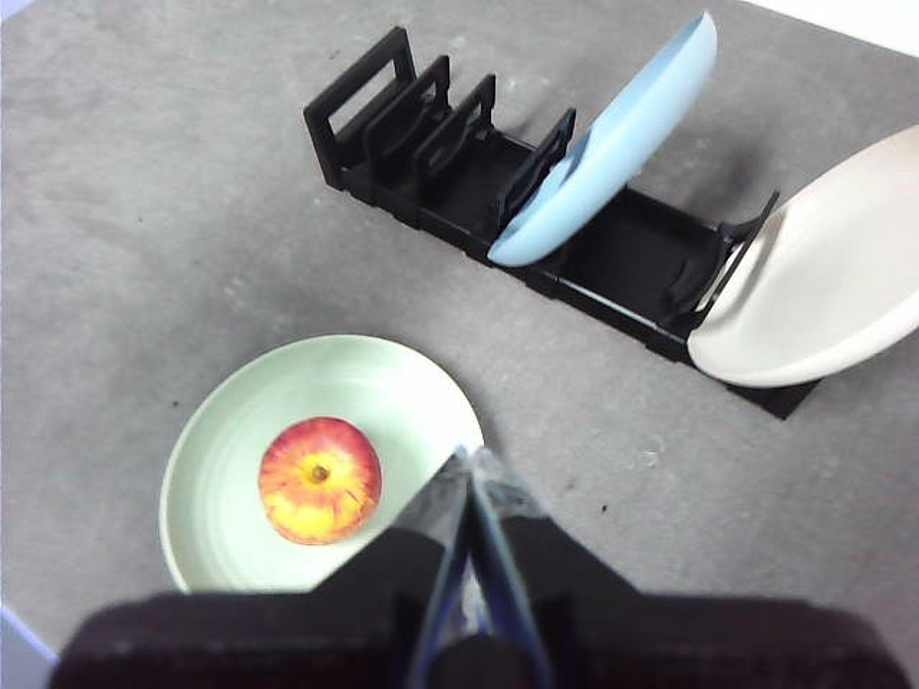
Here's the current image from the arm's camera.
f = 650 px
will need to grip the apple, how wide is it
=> 6.5cm.
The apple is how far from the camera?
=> 35.4cm.
